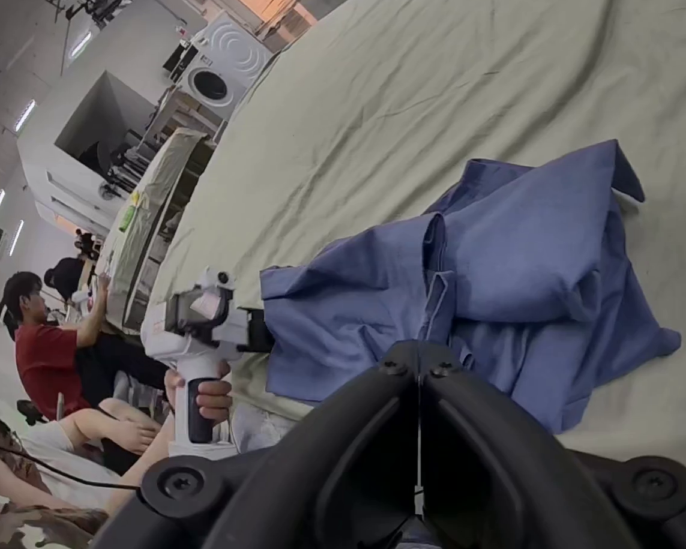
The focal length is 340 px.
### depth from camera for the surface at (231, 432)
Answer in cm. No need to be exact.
46cm

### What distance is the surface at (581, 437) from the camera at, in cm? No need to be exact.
16cm

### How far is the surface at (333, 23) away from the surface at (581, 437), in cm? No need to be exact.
112cm

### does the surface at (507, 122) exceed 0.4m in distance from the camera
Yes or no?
No

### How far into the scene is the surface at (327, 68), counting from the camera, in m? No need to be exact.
0.68m

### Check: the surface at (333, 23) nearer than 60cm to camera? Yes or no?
No

